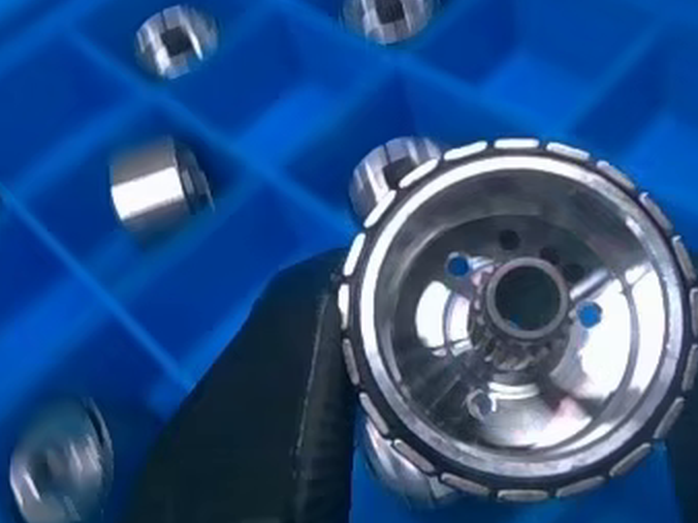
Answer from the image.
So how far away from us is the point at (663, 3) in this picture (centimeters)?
20.4 centimeters.
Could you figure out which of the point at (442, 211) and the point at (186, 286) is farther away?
The point at (186, 286).
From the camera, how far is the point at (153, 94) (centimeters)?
25.9 centimeters.
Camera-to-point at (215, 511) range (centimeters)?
6.4 centimeters.
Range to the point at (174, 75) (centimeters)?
28.0 centimeters.
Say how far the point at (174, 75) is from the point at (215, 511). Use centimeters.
23.7 centimeters.
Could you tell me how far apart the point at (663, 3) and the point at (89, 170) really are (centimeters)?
17.2 centimeters.
